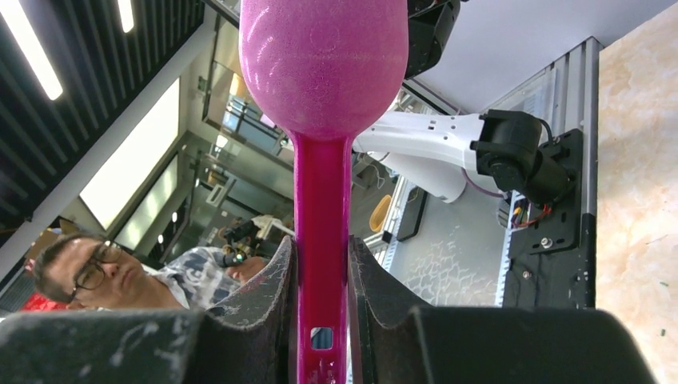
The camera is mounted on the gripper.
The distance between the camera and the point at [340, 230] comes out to 0.129 meters.
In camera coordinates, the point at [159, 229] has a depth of 4.689 meters.
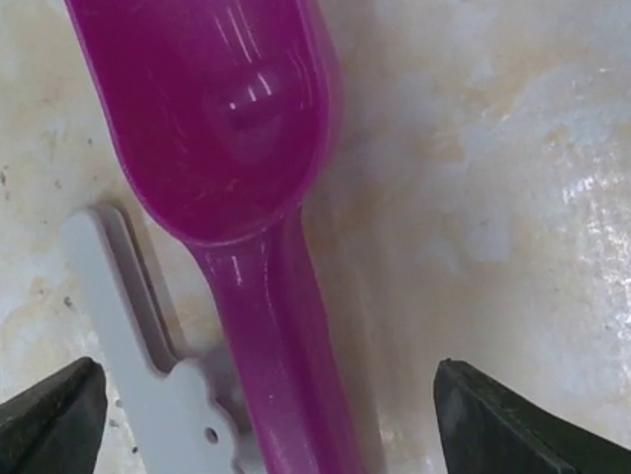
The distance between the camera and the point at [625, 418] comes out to 0.178 meters.
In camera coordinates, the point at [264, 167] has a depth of 0.165 meters.
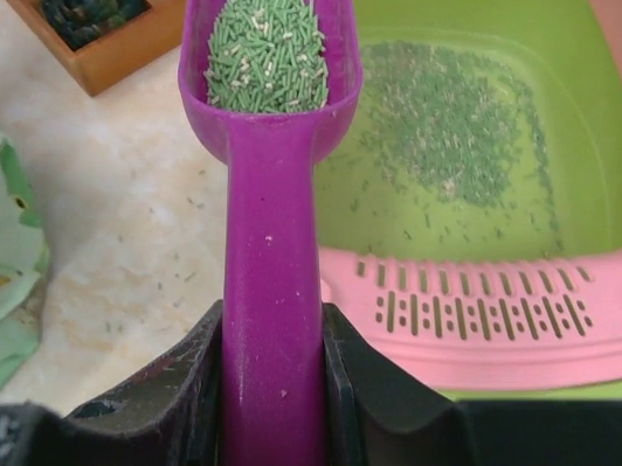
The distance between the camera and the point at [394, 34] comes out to 0.482 meters.
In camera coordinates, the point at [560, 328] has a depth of 0.280 meters.
